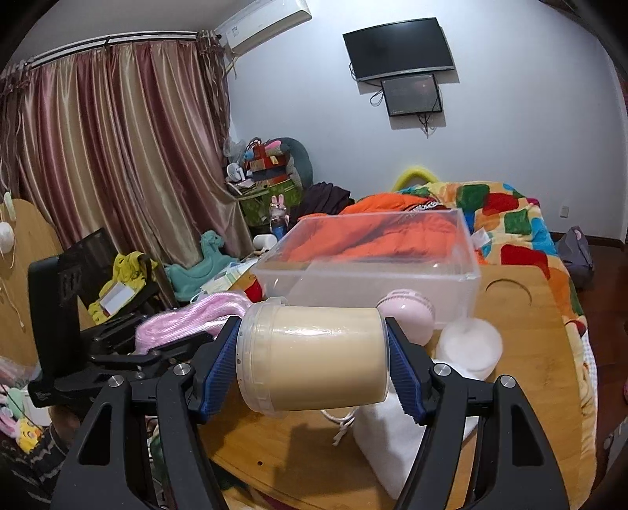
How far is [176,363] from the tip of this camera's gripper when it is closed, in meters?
0.101

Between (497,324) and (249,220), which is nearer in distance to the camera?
(497,324)

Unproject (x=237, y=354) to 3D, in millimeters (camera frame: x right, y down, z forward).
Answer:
(-32, 41, 98)

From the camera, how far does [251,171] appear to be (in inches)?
74.97

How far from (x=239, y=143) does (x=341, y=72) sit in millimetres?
1157

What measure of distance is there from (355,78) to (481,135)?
983 millimetres

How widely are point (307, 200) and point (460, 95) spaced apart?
1.329m

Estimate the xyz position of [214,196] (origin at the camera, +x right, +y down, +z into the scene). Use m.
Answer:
(-0.799, -0.540, 1.895)

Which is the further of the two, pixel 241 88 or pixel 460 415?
pixel 241 88

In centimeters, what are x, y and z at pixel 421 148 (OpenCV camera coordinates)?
(81.2, -81.1, 148.6)

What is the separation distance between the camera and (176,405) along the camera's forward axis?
56mm

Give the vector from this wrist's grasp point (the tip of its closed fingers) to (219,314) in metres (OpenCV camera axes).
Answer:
(-0.073, 0.007, 0.053)

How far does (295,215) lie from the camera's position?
1194mm

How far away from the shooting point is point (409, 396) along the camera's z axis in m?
0.072

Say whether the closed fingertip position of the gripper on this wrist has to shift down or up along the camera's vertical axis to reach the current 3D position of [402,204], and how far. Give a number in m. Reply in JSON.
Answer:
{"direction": "up", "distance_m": 0.152}

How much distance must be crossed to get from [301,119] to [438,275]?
6.604 feet

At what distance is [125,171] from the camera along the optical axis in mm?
1287

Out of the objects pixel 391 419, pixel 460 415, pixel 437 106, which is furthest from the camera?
pixel 437 106

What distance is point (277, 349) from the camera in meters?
0.099

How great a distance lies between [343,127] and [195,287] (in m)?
1.685

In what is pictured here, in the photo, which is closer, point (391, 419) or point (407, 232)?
point (391, 419)

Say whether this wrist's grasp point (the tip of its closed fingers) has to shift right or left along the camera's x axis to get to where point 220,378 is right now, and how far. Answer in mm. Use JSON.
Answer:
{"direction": "left", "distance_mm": 35}

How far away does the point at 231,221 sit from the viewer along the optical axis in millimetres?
2000

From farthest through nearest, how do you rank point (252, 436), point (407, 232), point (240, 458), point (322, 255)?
point (322, 255) > point (407, 232) > point (252, 436) > point (240, 458)

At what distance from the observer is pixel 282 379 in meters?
0.095

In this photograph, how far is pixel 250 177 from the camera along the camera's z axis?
1.962 metres

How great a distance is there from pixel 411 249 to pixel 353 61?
67.61 inches
